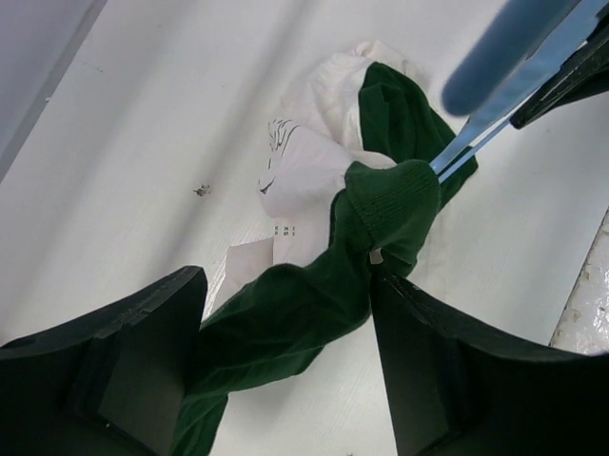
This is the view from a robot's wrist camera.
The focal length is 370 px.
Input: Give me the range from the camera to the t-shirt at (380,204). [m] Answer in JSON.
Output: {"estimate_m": 0.129}
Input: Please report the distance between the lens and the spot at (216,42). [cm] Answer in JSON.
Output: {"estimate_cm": 49.3}
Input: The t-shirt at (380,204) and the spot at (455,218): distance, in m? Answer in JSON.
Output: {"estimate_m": 0.341}
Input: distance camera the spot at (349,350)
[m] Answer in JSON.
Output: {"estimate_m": 0.426}
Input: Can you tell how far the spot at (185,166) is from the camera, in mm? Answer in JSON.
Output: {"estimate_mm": 474}
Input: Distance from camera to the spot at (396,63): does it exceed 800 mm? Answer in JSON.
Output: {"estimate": false}
